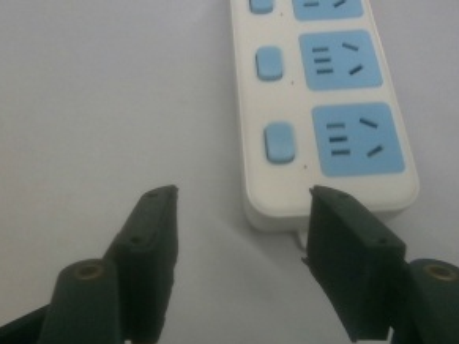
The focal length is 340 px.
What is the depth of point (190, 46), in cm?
20.6
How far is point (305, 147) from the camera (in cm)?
14.6
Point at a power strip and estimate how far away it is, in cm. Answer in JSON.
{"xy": [322, 101], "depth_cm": 15.4}
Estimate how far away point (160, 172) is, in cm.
17.7
